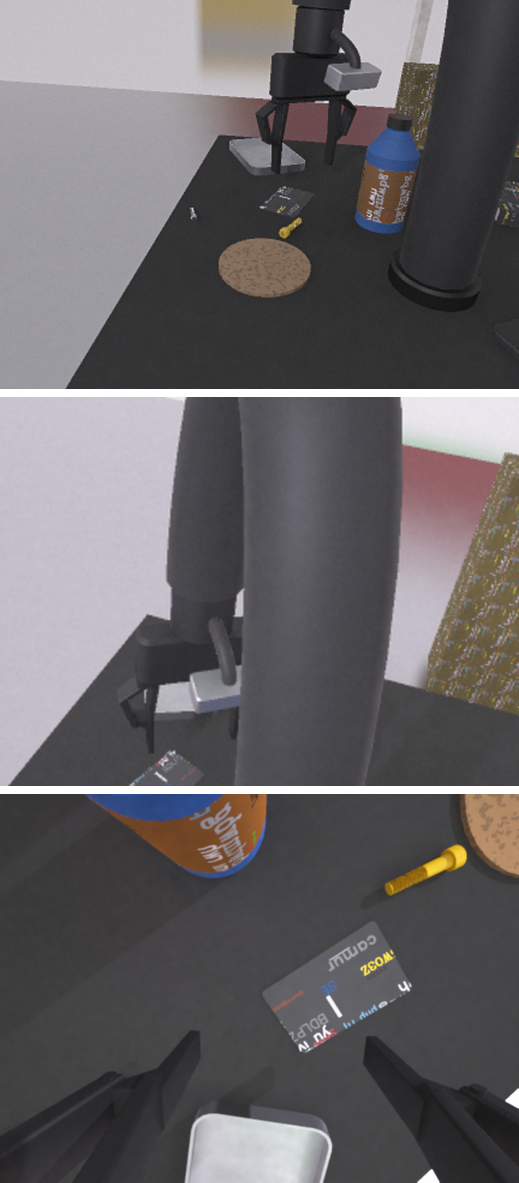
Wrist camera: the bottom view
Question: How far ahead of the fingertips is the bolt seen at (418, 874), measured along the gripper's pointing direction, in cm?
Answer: approximately 3.0 cm

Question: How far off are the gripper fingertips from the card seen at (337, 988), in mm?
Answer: approximately 60 mm

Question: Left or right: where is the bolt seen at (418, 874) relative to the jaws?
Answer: right

